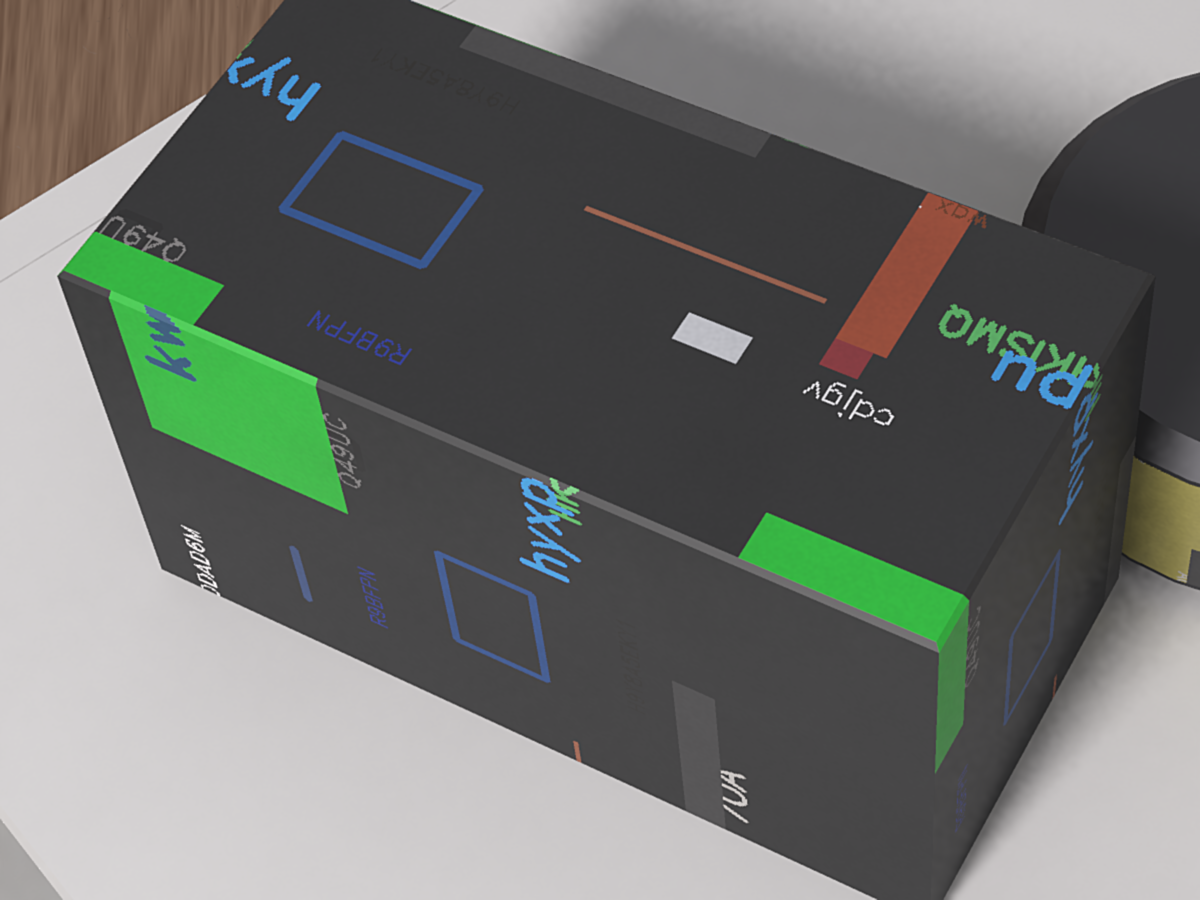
- What distance is the box at <623, 425> from the camera at?
Options: 10.4 centimeters | 38.5 centimeters | 20.0 centimeters | 5.4 centimeters
- 38.5 centimeters
- How far away does point <211, 429> sit from the point where this was shot?
Options: 84.8 centimeters | 42.0 centimeters | 171.4 centimeters
- 42.0 centimeters
- What depth does the camera see point <425, 59> at?
Options: 25.7 centimeters | 42.5 centimeters | 70.3 centimeters | 116.1 centimeters
- 42.5 centimeters
- what is distance of point <848, 429> to the camera
Options: 38.2 centimeters | 60.8 centimeters
- 38.2 centimeters
- Find how much deeper point <841, 65> is than point <963, 867> in this image.
Options: 25.8 centimeters | 9.1 centimeters | 15.4 centimeters | 43.5 centimeters
- 9.1 centimeters
